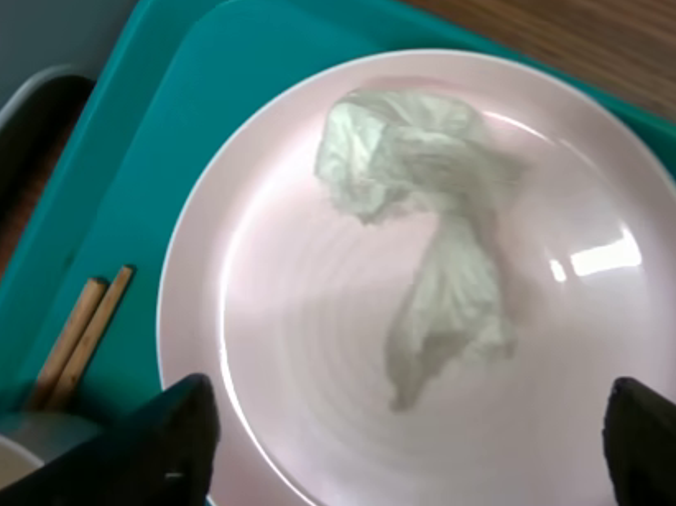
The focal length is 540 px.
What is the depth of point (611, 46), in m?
0.190
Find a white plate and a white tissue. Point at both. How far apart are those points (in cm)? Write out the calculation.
White plate: pixel (287, 278), depth ≈ 19.9 cm
White tissue: pixel (407, 156), depth ≈ 18.4 cm
Offset in the image plane ≈ 6.3 cm
Depth offset = 19.9 − 18.4 = 1.5 cm
Total distance = √(offset in the image plane² + depth offset²) = √(6.3² + 1.5²) = 6.5 cm
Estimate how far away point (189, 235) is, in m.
0.194
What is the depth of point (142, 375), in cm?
21.7
